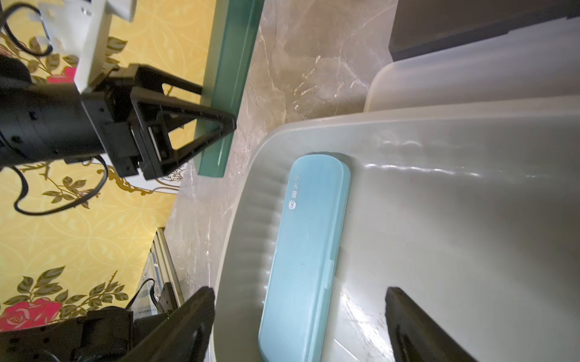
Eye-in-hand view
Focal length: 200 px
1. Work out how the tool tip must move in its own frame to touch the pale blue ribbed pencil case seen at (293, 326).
0.1 inches to the left, 5.1 inches down and 2.5 inches forward
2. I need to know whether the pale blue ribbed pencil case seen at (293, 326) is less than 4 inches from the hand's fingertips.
No
